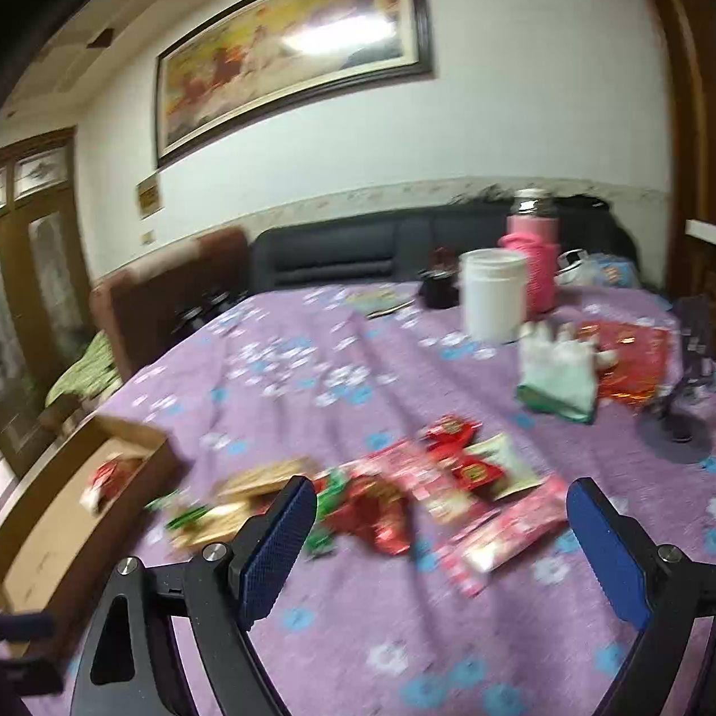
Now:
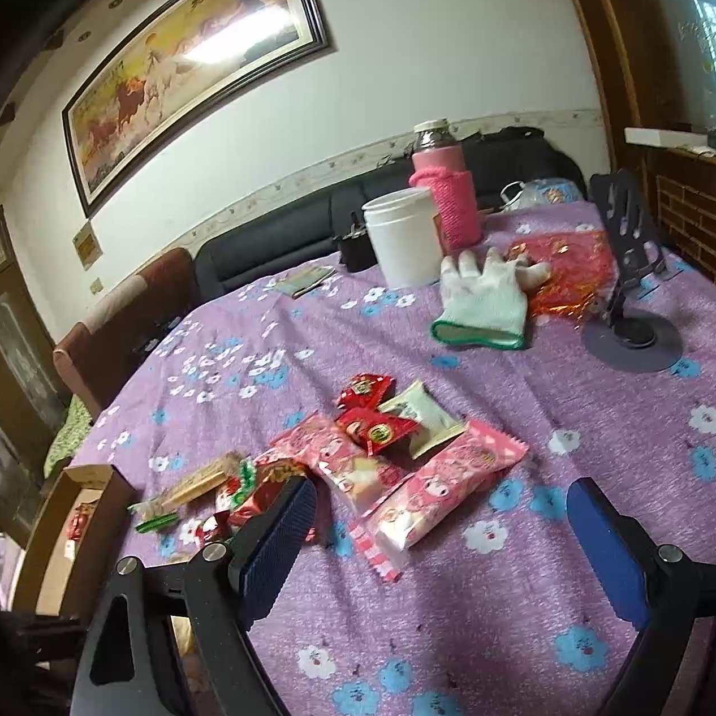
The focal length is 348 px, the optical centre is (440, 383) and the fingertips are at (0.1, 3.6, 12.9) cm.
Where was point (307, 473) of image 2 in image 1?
[399, 494]
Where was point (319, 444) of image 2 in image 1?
[416, 470]
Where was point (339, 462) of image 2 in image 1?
[435, 490]
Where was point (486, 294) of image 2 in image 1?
[564, 369]
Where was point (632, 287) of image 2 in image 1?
[687, 393]
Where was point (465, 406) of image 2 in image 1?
[543, 463]
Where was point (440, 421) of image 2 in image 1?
[522, 472]
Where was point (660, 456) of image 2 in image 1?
[683, 530]
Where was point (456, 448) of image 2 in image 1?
[538, 497]
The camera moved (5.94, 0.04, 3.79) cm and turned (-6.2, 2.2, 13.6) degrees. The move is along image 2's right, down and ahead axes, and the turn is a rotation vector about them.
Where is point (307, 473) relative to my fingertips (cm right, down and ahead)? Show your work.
Match in image 1: (399, 494)
Lens distortion: too large to triangulate
Depth by eye: about 19.4 cm
Right of the camera: about -8.0 cm
Down from the camera: about 5.4 cm
From the fingertips = (right, down, depth) - fingertips = (-8.0, 5.4, 19.4) - (0.1, 3.6, 12.9) = (-8.1, 1.8, 6.5) cm
Would the fingertips close on that exact spot? no
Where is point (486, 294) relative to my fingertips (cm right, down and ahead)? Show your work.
Match in image 1: (564, 369)
Lens distortion: too large to triangulate
Depth by eye: about 28.9 cm
Right of the camera: about 3.9 cm
Down from the camera: about -7.6 cm
From the fingertips = (right, down, depth) - fingertips = (3.9, -7.6, 28.9) - (0.1, 3.6, 12.9) = (3.8, -11.2, 16.0) cm
Would the fingertips close on that exact spot? no
